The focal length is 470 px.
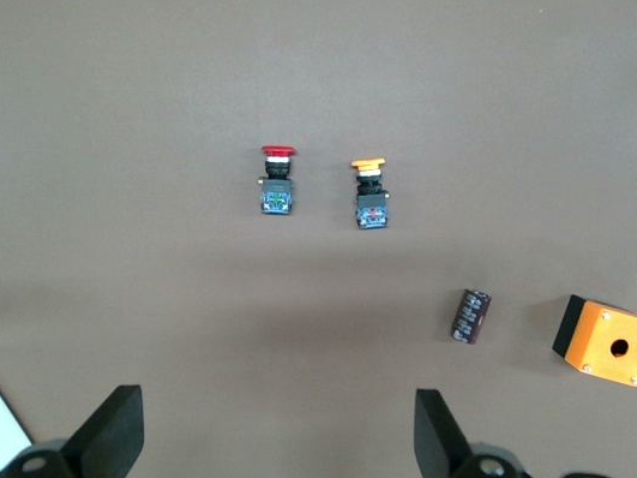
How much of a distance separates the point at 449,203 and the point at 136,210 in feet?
1.26

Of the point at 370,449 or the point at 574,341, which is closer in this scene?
the point at 574,341

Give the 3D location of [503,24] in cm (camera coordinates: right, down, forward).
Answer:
(21.4, -24.8, 53.1)

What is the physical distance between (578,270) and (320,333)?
331 millimetres

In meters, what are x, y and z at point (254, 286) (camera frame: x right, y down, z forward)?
(-0.080, 0.059, 0.582)

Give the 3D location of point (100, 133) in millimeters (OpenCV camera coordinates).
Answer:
(-263, -126, 552)

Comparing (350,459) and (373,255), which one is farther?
(350,459)

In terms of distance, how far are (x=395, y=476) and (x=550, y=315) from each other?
29.3 centimetres

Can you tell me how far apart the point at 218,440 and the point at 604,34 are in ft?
2.26

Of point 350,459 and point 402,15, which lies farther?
point 350,459

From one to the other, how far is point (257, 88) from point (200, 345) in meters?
0.33

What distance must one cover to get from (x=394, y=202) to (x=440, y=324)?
0.17 meters

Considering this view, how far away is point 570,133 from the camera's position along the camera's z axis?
55.1cm

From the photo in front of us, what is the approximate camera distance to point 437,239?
572 millimetres

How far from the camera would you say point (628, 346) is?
53.1cm

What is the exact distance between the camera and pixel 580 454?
0.62 meters

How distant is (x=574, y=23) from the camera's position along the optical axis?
53.1 cm

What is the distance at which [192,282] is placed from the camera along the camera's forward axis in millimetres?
581

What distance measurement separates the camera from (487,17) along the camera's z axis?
530 millimetres

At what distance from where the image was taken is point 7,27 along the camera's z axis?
20.95 inches

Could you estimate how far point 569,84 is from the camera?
1.778 ft
